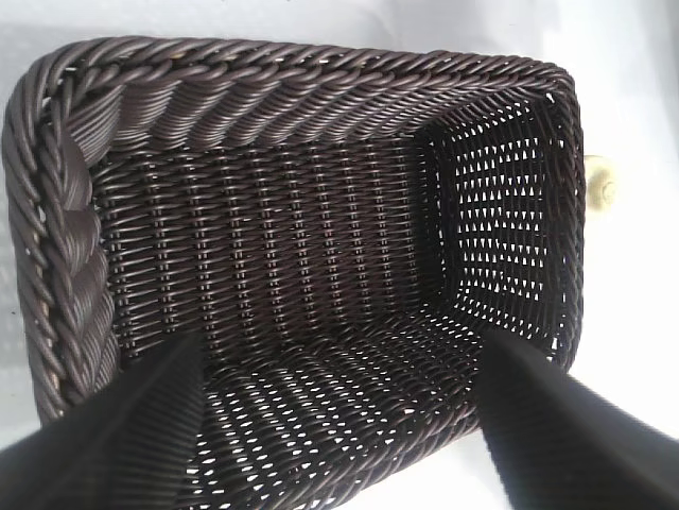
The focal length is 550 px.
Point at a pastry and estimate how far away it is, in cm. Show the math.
Location: (601, 183)
Edge pixels: (601, 156), (601, 210)
Span in pixels = 210 − 156 = 54 px
Actual span ≈ 4.6 cm
Distance = focal length × actual span ÷ span in pixels = 550 × 4.6 ÷ 54 = 46.9 cm
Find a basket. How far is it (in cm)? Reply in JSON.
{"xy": [64, 223], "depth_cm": 16.1}
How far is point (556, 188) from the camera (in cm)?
30.6
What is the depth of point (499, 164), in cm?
32.7
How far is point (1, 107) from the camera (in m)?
0.234
